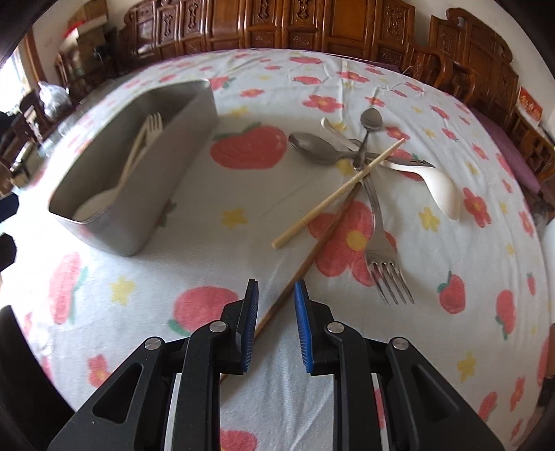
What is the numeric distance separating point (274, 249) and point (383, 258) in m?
0.08

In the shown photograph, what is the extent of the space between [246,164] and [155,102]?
0.18m

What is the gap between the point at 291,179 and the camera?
0.588ft

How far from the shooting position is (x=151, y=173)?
5.47 inches

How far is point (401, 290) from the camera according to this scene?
0.13m

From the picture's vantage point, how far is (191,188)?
178 mm

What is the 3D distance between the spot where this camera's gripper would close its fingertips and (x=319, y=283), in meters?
0.03

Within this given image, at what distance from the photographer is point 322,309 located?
0.313ft

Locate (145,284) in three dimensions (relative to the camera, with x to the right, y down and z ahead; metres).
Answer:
(-0.097, 0.038, 0.135)

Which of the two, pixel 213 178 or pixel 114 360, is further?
pixel 213 178

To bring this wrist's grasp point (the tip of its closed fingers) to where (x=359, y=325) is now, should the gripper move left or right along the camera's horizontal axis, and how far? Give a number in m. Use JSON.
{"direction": "right", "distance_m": 0.052}

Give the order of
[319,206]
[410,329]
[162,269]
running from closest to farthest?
[410,329]
[162,269]
[319,206]

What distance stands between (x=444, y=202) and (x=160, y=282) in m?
0.24

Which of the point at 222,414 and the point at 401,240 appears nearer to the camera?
the point at 222,414

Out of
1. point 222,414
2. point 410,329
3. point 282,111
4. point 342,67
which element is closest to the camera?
point 222,414

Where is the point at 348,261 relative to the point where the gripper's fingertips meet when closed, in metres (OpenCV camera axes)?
(0.049, -0.017, 0.013)

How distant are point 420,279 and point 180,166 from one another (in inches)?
8.90

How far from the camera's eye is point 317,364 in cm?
6.5

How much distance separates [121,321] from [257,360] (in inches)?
4.18

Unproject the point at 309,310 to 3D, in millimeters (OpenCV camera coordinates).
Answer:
(15, 35, 92)

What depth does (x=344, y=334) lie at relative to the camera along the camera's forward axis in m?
0.07

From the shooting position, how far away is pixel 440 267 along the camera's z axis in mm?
136

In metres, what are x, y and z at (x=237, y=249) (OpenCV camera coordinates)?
(-0.027, 0.011, 0.149)

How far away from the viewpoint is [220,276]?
0.455 ft

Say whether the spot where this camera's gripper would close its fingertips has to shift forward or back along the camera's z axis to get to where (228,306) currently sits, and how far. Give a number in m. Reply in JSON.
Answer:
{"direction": "back", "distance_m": 0.035}

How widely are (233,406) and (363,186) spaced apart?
0.20 m

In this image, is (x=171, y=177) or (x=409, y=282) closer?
(x=409, y=282)
